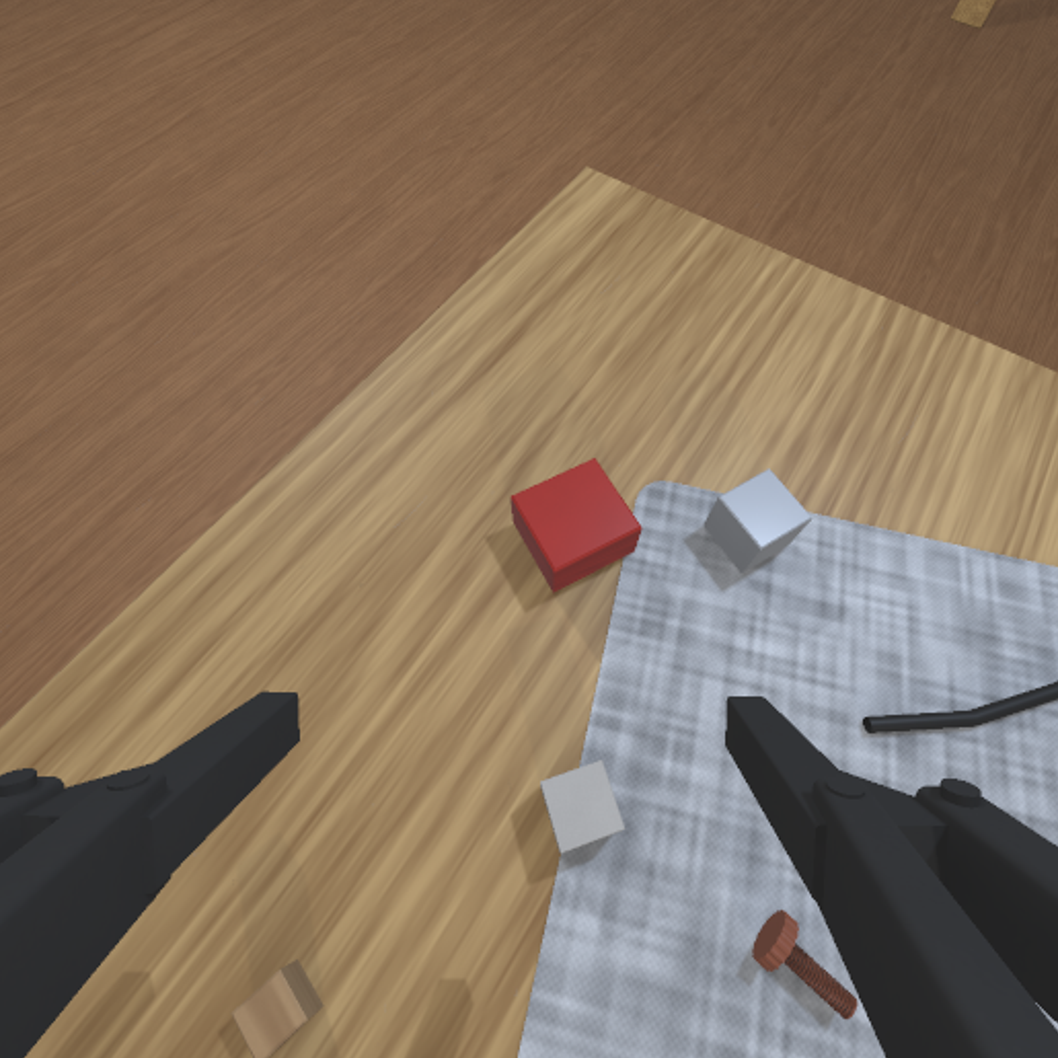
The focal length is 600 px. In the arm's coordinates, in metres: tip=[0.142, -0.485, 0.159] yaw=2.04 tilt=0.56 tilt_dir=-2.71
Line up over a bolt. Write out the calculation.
Bolt: pixel (783, 950)
Spot straight below the gripper: (528, 771)
Gap right in the image: about 0.088 m
Gap up in the image: about -0.056 m
Image right, in the arm's axes = (cos(yaw), sin(yaw)) = (cos(2.04), sin(2.04)) = (-0.452, 0.892)
Image up, in the arm's axes = (-sin(yaw), cos(yaw)) = (-0.892, -0.452)
Move = gap right * image right + gap up * image up = 0.088 * (-0.452, 0.892) + (-0.056) * (-0.892, -0.452) = (0.010, 0.104) m
Target = tip + move = (0.142, -0.485) + (0.010, 0.104) = (0.152, -0.381) m
Distance to move = sqrt(0.010^2 + 0.104^2) = 0.104 m
Lined up to begin with (within 0.02 m)? 0.104 >= 0.02, so no
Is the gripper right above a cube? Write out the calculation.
Cube: pixel (582, 806)
Spot straight below the gripper: (528, 771)
Gap right in the image: about 0.020 m
Gap up in the image: about -0.014 m
Image right, in the arm's axes = (cos(yaw), sin(yaw)) = (cos(2.04), sin(2.04)) = (-0.452, 0.892)
Image up, in the arm's axes = (-sin(yaw), cos(yaw)) = (-0.892, -0.452)
Move = gap right * image right + gap up * image up = 0.020 * (-0.452, 0.892) + (-0.014) * (-0.892, -0.452) = (0.003, 0.024) m
Target = tip + move = (0.142, -0.485) + (0.003, 0.024) = (0.145, -0.461) m
Distance to move = sqrt(0.003^2 + 0.024^2) = 0.024 m
Lined up (within 0.02 m)? 0.024 >= 0.02, so no
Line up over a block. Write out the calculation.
Block: pixel (574, 524)
Spot straight below the gripper: (528, 771)
Gap right in the image: about 0.016 m
Gap up in the image: about 0.097 m
Image right, in the arm's axes = (cos(yaw), sin(yaw)) = (cos(2.04), sin(2.04)) = (-0.452, 0.892)
Image up, in the arm's axes = (-sin(yaw), cos(yaw)) = (-0.892, -0.452)
Move = gap right * image right + gap up * image up = 0.016 * (-0.452, 0.892) + 0.097 * (-0.892, -0.452) = (-0.094, -0.030) m
Target = tip + move = (0.142, -0.485) + (-0.094, -0.030) = (0.048, -0.515) m
Distance to move = sqrt((-0.094)^2 + (-0.030)^2) = 0.099 m
Lined up to begin with (within 0.02 m)? 0.099 >= 0.02, so no
